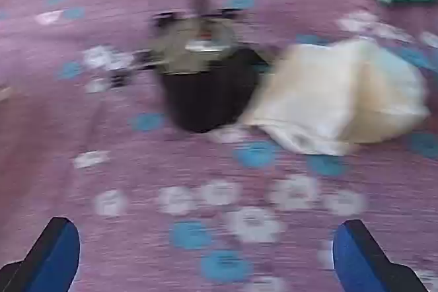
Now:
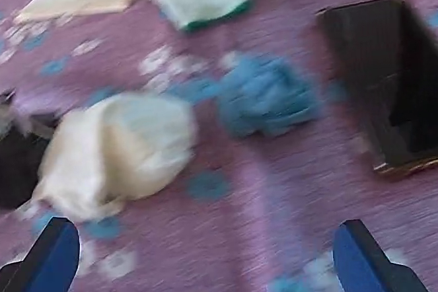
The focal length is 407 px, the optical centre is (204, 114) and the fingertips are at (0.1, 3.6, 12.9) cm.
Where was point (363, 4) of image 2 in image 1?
out of view
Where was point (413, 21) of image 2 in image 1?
out of view
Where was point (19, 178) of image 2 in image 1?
[224, 100]
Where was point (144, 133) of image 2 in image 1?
[394, 81]
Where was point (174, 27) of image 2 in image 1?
out of view
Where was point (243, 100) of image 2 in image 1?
out of view
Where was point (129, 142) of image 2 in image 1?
[381, 85]
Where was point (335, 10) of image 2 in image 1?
out of view
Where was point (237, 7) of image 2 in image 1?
out of view
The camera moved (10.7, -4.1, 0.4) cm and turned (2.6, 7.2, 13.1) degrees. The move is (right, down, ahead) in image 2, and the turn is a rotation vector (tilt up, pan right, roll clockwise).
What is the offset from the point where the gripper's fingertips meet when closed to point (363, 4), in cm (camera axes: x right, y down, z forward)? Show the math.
Same point in image 1: out of view, so can't triangulate
Estimated depth ≈ 29.8 cm
Right of the camera ≈ 12.6 cm
Down from the camera ≈ -8.7 cm
Offset = (right, down, depth) − fingertips = (12.6, -8.7, 29.8) − (0.1, 3.6, 12.9) = (12.5, -12.3, 16.9) cm
Would the fingertips close on that exact spot? no
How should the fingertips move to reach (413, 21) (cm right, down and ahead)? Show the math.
Same point in image 1: out of view, so can't triangulate
Estimated depth ≈ 26.9 cm
Right of the camera ≈ 15.5 cm
Down from the camera ≈ -6.9 cm
Offset = (right, down, depth) − fingertips = (15.5, -6.9, 26.9) − (0.1, 3.6, 12.9) = (15.4, -10.5, 14.0) cm
Would the fingertips close on that exact spot? no
